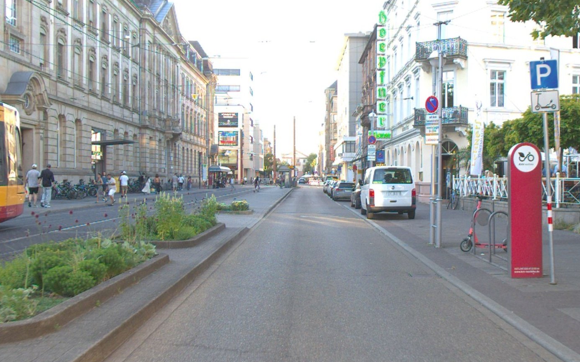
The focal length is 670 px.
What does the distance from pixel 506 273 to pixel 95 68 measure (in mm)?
49125

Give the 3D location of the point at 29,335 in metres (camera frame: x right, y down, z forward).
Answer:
(-2.15, 1.21, 5.69)

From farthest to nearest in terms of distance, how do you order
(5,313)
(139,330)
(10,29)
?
(10,29) → (139,330) → (5,313)

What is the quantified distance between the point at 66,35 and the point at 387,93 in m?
25.3

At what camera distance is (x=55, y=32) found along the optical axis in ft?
151

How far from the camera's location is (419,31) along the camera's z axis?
145 feet

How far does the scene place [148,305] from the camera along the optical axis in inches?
288

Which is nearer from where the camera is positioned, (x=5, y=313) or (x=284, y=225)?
(x=5, y=313)

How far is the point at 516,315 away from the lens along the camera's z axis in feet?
24.5

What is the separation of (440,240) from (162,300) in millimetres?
9106

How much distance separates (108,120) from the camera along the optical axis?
58.2 m

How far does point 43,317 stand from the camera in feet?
19.3

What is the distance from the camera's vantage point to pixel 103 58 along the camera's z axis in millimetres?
56765

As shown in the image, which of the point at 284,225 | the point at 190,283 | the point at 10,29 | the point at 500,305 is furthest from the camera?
the point at 10,29

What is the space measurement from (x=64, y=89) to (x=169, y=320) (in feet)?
143

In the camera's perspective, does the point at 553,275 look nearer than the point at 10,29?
Yes

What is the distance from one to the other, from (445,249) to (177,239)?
5.65 meters

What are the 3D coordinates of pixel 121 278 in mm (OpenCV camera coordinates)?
(-1994, 1102, 8108)

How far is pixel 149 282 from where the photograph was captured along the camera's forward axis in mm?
8620

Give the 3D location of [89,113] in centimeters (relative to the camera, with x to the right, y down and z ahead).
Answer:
(-1549, -501, 5294)

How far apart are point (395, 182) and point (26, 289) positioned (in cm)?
2006

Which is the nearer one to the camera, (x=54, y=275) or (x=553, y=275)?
(x=54, y=275)

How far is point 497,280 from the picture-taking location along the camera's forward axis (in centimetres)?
1005
